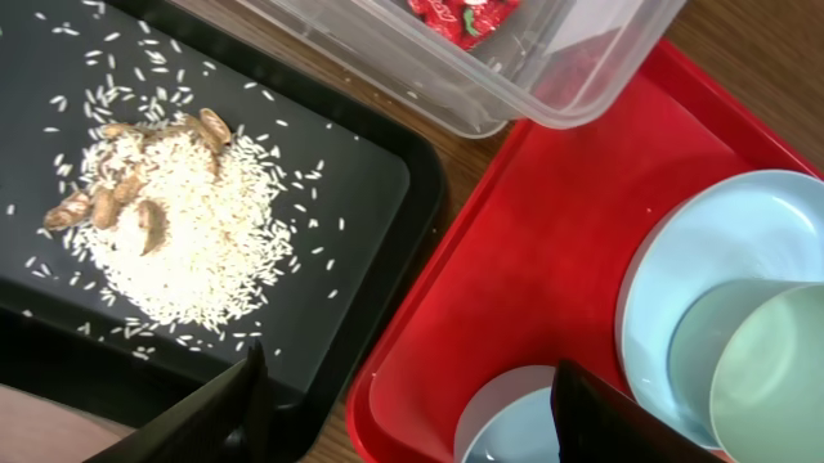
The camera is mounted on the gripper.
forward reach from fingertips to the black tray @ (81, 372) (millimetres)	85
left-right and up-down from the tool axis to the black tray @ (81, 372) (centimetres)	16.7 to the left, 8.3 down
